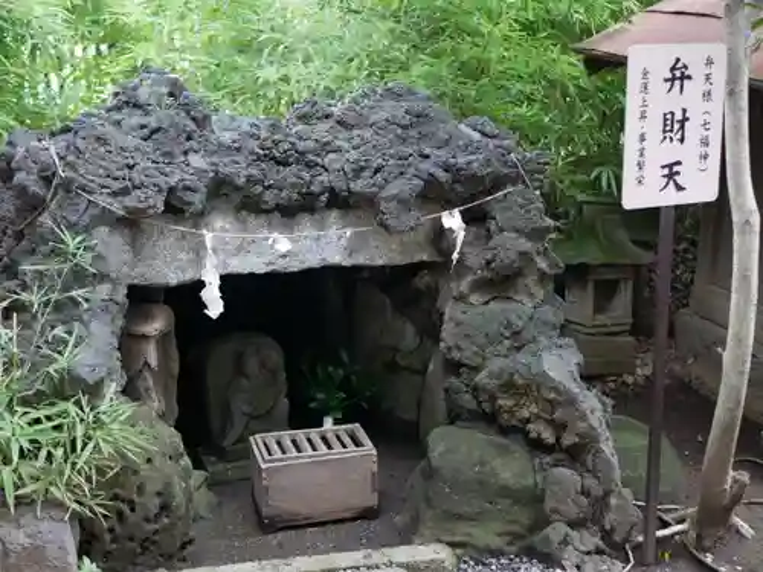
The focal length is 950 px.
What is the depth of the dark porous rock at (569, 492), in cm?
459.4
